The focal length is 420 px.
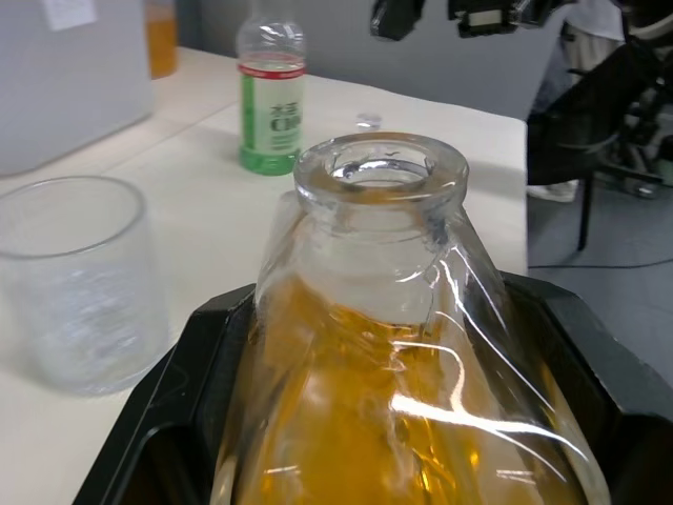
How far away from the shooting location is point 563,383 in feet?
0.212

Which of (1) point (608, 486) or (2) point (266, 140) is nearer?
(1) point (608, 486)

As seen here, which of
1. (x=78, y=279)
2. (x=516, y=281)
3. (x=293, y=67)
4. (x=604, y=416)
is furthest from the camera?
(x=293, y=67)

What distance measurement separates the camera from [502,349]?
0.070 meters

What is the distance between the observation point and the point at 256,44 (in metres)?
0.364

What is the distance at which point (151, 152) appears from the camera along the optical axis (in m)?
0.441

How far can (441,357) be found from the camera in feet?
0.232

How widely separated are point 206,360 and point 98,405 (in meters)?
0.194

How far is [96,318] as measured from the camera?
192 millimetres

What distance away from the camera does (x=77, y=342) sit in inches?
7.73

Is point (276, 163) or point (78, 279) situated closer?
point (78, 279)

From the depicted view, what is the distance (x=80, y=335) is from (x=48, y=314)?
1.7cm

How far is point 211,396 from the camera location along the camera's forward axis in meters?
0.061

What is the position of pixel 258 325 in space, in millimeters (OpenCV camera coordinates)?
(-15, 14, 79)

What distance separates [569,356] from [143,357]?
21.8 cm

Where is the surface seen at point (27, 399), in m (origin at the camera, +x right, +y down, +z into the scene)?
(-0.160, 0.077, 0.213)

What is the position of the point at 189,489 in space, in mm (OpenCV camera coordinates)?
(-22, 36, 62)

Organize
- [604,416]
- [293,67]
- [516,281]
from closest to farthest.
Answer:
[604,416] < [516,281] < [293,67]

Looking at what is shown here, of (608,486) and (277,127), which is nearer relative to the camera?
(608,486)

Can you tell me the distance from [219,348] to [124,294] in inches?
5.99

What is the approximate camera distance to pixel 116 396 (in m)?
0.222

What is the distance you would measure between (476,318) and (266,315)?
0.039 m
